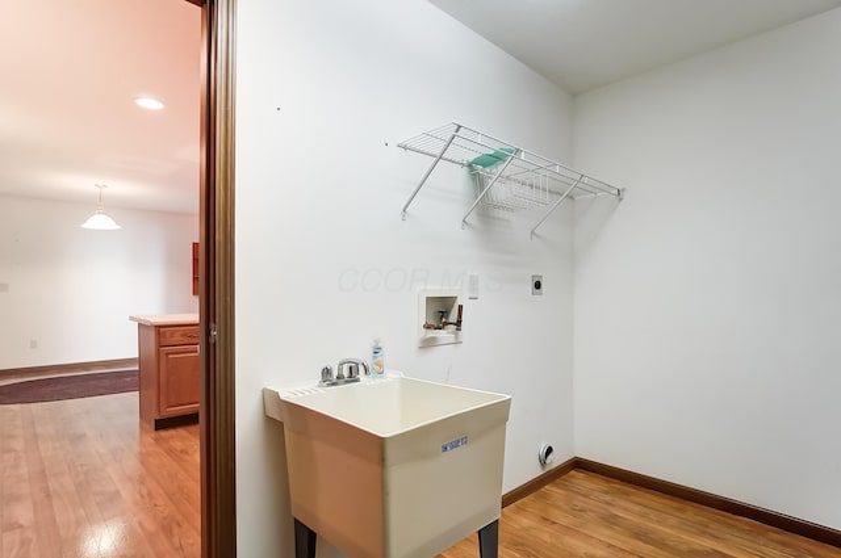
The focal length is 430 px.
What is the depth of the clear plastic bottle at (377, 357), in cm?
164.0
